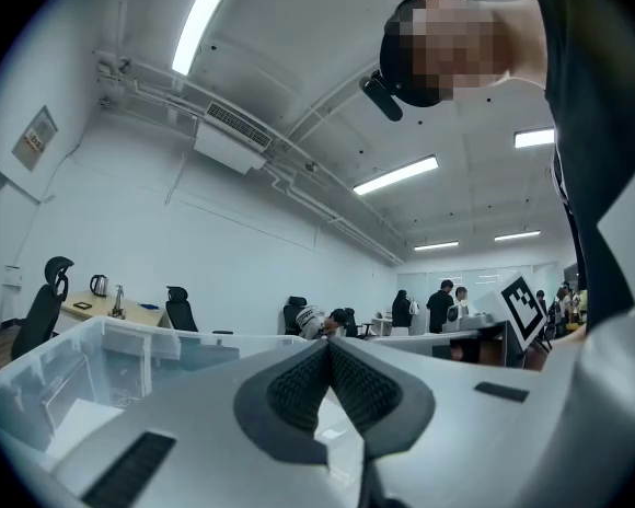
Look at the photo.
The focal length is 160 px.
Say how far pixel (256,207) is from pixel (192,263).
1) 0.62 meters
2) 1.30 meters
3) 2.72 meters
Answer: 2)
Estimate depth: pixel (308,221).
1) 0.99 meters
2) 2.21 meters
3) 3.30 meters
4) 1.48 meters
Answer: 3)
What's the z-distance of pixel (276,185) from the camera?
1) 22.35 meters
2) 5.20 meters
3) 10.78 meters
4) 2.51 meters
Answer: 4)
